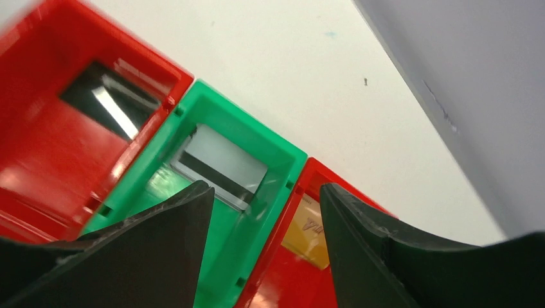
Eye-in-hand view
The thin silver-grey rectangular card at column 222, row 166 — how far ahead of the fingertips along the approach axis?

9.3 cm

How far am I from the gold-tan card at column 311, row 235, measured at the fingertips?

18.2 cm

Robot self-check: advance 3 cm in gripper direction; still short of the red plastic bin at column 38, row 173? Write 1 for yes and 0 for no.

1

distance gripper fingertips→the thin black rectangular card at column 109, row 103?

21.4 cm

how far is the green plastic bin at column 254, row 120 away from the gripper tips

10.7 cm

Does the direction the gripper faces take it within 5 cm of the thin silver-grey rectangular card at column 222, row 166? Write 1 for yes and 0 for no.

0

